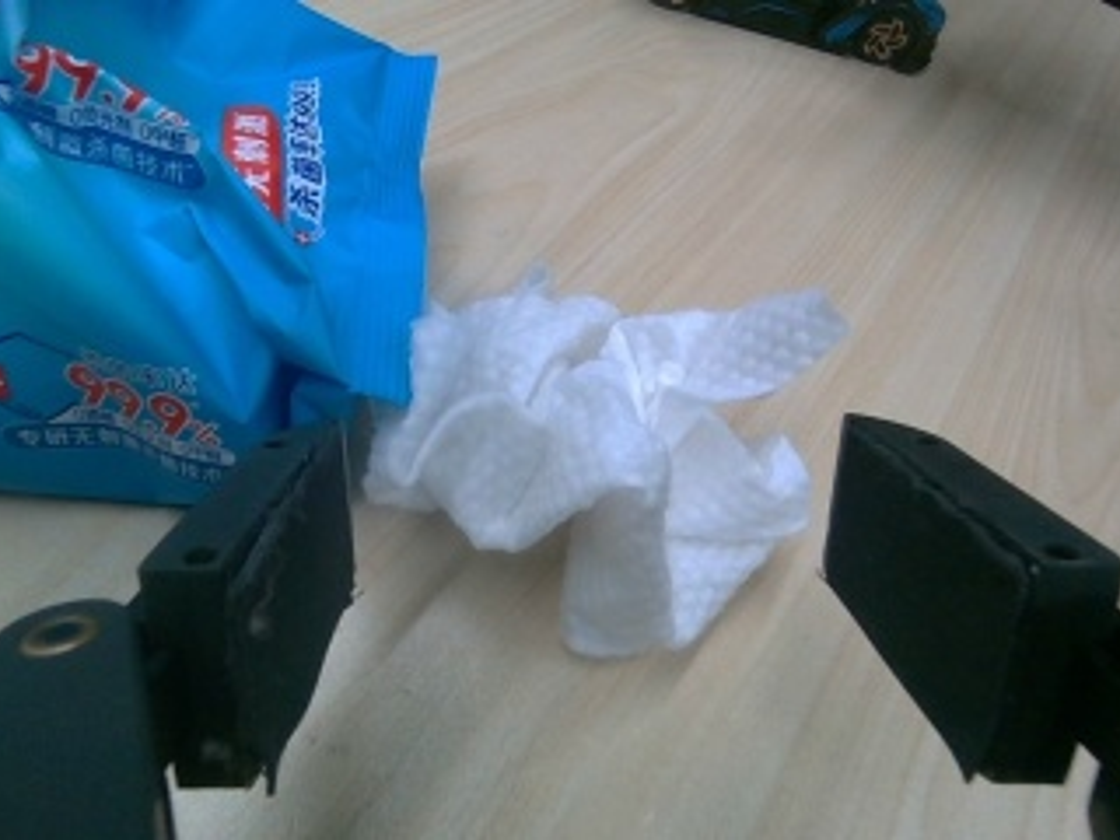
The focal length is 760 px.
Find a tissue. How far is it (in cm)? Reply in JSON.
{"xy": [561, 428], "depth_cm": 12.7}
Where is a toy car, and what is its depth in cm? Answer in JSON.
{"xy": [869, 43], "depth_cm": 31.0}
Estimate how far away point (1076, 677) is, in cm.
6.9
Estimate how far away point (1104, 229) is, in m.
0.280
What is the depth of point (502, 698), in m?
0.140
